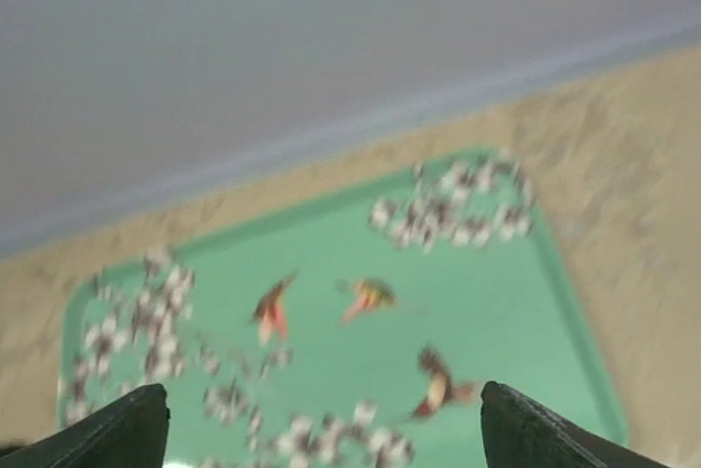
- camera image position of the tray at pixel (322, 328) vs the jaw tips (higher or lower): higher
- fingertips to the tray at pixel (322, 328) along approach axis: 10.6 in
